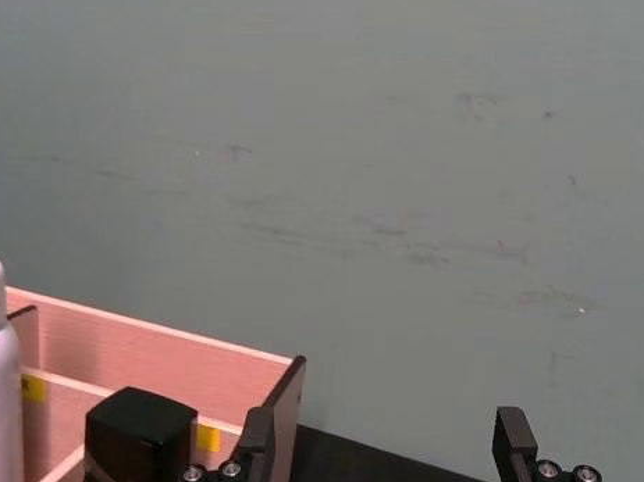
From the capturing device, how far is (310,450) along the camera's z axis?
1.419 feet

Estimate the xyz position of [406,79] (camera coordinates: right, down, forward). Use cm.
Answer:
(6.0, -11.3, 38.2)

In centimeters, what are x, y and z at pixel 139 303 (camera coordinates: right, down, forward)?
(-16.4, 5.7, 50.6)

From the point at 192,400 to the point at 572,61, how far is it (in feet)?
1.033

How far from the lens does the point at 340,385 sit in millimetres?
457

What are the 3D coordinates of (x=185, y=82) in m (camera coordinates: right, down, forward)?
(-0.106, -0.124, 0.439)

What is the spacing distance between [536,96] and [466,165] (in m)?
0.064

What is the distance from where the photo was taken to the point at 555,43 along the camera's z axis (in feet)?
1.132

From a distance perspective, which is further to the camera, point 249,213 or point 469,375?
point 249,213

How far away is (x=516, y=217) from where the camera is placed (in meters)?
0.378

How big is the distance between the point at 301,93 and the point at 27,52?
250 millimetres

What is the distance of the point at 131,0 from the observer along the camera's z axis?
0.437 meters

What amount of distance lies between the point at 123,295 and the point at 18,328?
190 mm

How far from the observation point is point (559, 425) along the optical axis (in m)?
0.401

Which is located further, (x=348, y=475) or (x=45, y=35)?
(x=45, y=35)

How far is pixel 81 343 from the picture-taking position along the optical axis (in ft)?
1.080

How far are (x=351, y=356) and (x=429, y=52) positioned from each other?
0.241 meters

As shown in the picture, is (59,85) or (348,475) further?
(59,85)

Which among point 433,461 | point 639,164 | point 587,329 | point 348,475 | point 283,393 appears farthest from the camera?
point 433,461

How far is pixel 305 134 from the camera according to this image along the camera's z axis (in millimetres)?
416

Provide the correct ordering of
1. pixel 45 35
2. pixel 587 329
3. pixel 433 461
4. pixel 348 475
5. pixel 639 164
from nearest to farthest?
pixel 639 164 < pixel 587 329 < pixel 348 475 < pixel 433 461 < pixel 45 35

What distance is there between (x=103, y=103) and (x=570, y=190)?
375 mm

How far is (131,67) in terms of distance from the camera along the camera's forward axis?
452mm
